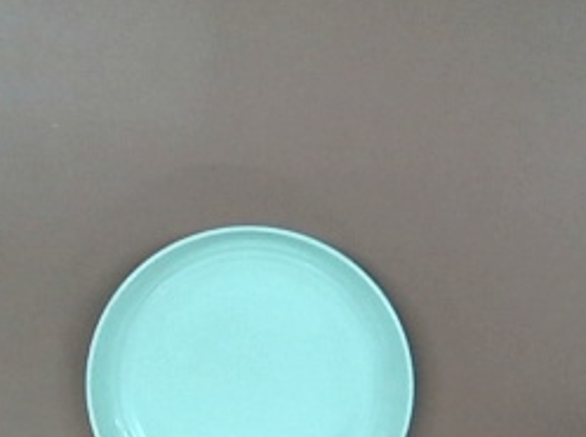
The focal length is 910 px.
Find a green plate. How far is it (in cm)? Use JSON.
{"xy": [250, 386], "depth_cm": 57.0}
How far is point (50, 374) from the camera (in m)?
0.578
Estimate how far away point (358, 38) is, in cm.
54.8
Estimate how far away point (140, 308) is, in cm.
55.7
